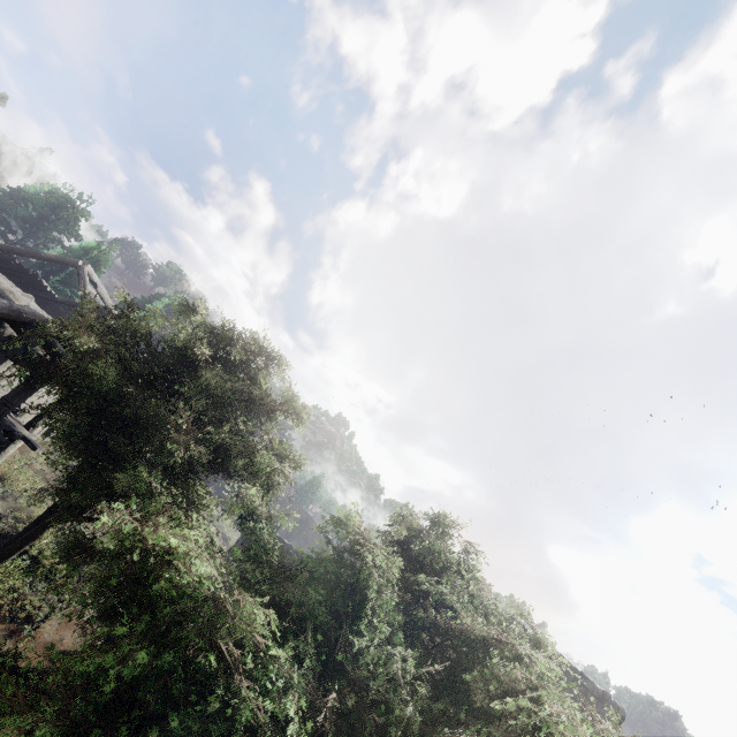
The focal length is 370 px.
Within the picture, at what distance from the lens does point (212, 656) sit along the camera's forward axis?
9.52 ft

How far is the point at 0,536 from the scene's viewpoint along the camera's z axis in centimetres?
1109

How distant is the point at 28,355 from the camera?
9453 mm

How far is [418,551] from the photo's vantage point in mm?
7473

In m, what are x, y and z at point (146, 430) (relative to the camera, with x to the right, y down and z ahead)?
(-5.02, 1.40, 8.35)

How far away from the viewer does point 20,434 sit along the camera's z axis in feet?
39.4

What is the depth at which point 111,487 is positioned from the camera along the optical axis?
740 cm

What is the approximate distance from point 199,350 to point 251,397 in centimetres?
193

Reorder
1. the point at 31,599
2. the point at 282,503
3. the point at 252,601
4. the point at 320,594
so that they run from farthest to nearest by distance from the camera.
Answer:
the point at 282,503
the point at 31,599
the point at 320,594
the point at 252,601

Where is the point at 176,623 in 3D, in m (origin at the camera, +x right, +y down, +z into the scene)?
(-1.47, 1.96, 2.83)

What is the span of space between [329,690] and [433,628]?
2.88 metres

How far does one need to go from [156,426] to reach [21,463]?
10.8 meters

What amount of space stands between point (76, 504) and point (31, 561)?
19.0 feet

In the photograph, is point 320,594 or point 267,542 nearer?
point 320,594

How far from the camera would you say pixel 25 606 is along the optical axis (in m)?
9.63

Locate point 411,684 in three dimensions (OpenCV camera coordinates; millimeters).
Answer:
(560, 4098, 4777)

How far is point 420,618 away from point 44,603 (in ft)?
34.8

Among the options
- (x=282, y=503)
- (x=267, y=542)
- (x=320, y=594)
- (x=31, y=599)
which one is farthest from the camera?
(x=282, y=503)

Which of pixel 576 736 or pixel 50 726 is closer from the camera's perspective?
pixel 50 726

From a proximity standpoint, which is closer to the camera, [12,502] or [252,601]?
[252,601]

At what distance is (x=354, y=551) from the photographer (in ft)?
17.3

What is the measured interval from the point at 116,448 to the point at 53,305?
20690mm

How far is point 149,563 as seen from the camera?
10.7 feet
